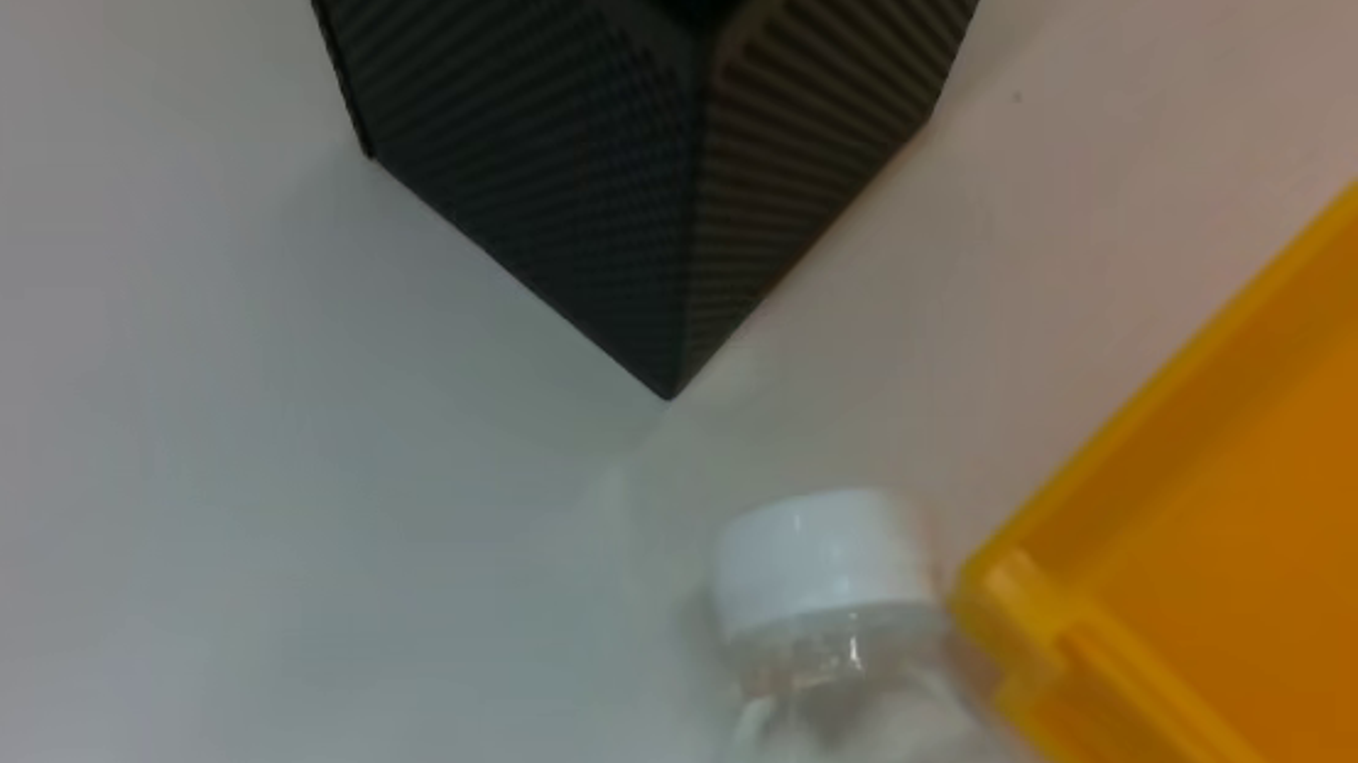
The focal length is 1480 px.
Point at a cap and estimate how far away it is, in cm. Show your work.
Location: (827, 550)
Edges: (713, 577), (928, 540)
Size in pixels = sqrt((928 - 713)^2 + (577 - 540)^2) = 218 px
Actual size: about 3.0 cm
Depth = focal length * actual size / size in pixels = 1480 * 3.0 / 218 = 20.4 cm
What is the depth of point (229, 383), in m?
0.25
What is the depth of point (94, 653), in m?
0.24
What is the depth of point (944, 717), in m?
0.21
